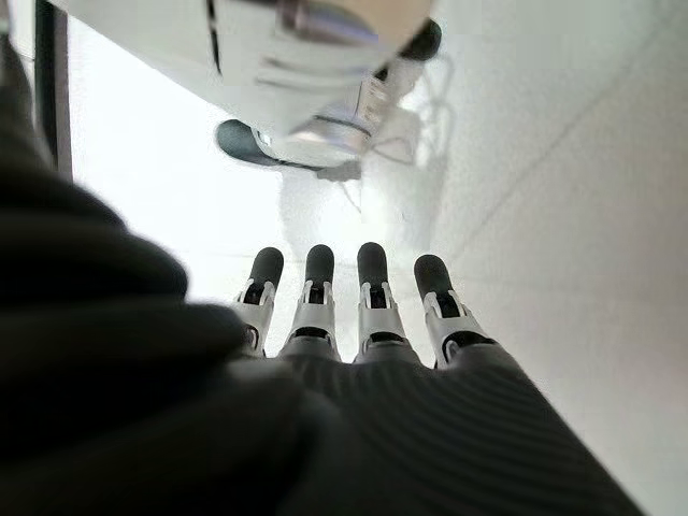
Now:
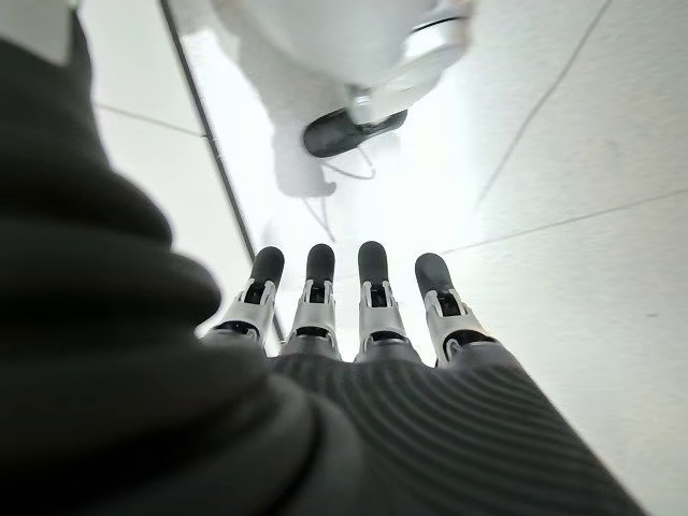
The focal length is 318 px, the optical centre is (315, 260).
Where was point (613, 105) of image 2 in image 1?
[411, 187]
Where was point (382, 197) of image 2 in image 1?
[210, 192]
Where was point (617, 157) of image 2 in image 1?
[401, 231]
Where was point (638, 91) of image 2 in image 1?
[434, 183]
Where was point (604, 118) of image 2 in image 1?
[401, 196]
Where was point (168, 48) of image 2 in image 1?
out of view
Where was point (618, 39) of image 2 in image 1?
[434, 132]
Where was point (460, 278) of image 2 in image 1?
hidden
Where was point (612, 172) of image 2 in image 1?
[394, 242]
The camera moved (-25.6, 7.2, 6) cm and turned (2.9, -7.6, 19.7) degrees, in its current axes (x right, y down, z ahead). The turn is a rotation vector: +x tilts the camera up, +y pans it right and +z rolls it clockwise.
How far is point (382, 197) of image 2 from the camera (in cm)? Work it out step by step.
In image 1: (210, 192)
Lens distortion: small
Corrected for the turn = (210, 192) rotated by (-2.9, 7.6, -19.7) degrees = (242, 241)
Parallax in x = 242 - 382 = -140 px
Pixels from centre = 242 - 315 = -73 px
Depth = (focal length * move right - pixels from centre * move ahead) / parallax = (318 * (-25.6) - (-73) * 6) / (-140) = (-8140.8 - (-438)) / (-140) = -7702.8 / (-140) = 55.0 cm
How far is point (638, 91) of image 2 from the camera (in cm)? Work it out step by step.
In image 1: (434, 183)
Lens distortion: too large to triangulate
Depth ~ 45.0 cm
